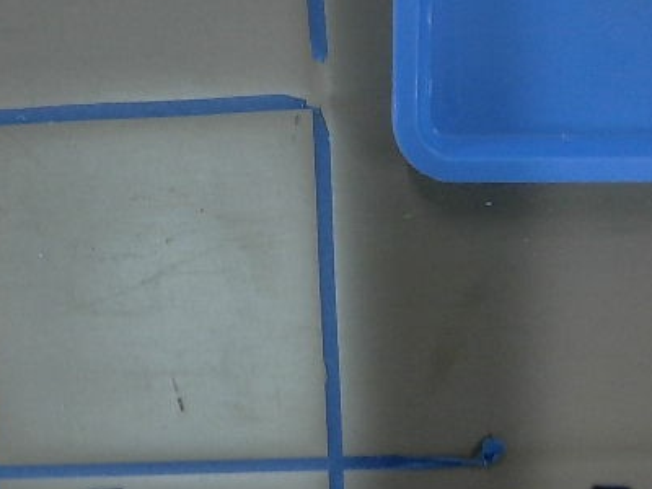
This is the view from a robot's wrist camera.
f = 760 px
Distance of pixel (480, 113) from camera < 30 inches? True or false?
true
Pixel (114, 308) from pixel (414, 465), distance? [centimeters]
Best guess: 22 centimeters.
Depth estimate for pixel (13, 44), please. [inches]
About 18 inches from the camera.
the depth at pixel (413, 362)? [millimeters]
Approximately 482 millimeters.
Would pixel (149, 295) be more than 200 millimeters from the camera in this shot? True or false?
true
